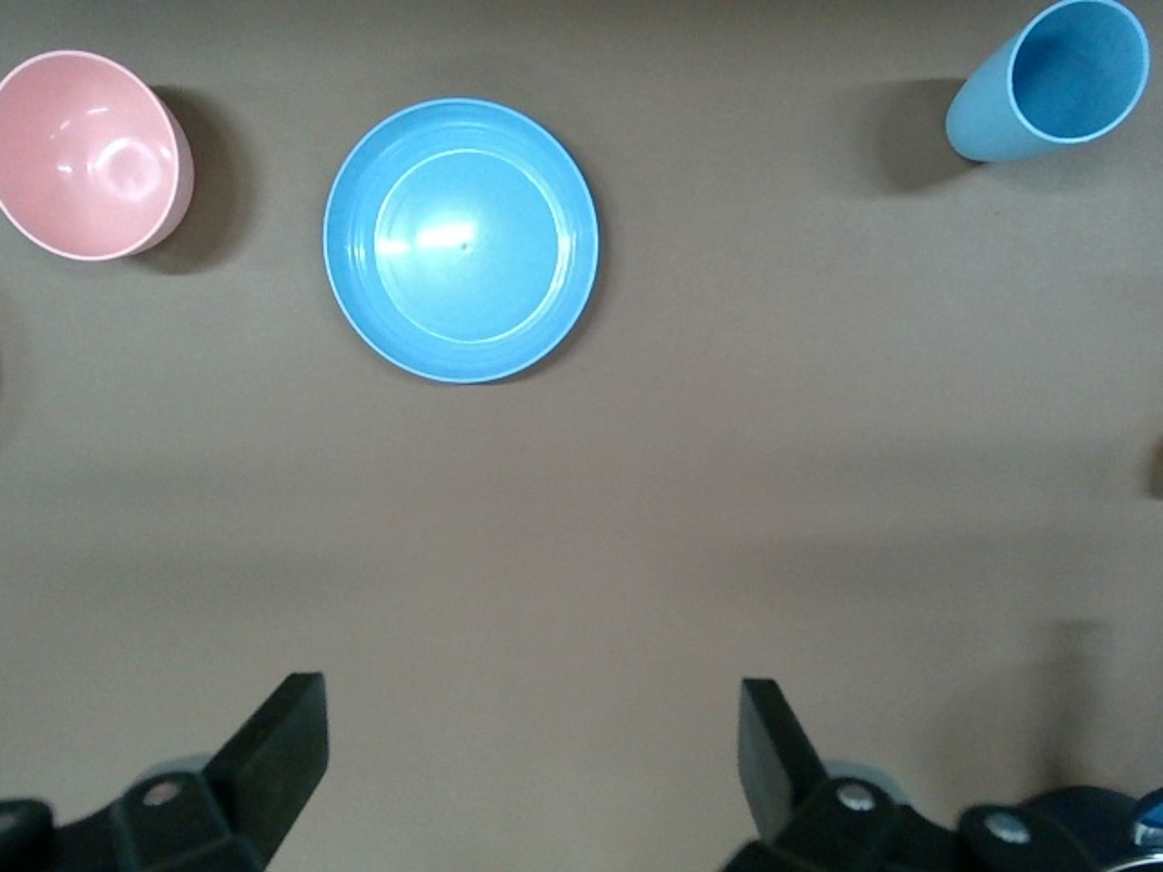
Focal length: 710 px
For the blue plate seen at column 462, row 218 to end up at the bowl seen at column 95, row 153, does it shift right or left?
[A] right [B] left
B
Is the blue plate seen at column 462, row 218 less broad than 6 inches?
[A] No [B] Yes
A
